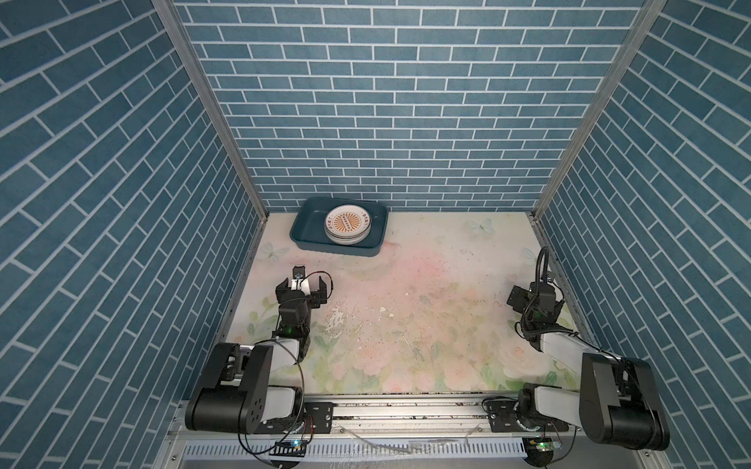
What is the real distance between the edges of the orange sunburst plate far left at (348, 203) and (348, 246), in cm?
19.3
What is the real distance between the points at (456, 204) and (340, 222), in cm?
50.6
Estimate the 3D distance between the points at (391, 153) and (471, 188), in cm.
36.6
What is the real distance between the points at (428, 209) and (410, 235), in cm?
17.6
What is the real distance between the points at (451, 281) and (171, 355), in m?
0.851
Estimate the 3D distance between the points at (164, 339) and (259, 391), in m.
0.449
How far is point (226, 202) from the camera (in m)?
1.008
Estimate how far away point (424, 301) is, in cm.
97.8
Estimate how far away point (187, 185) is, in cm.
81.1
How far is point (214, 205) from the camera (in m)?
0.938
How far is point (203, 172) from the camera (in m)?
0.893
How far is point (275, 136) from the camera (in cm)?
101.6
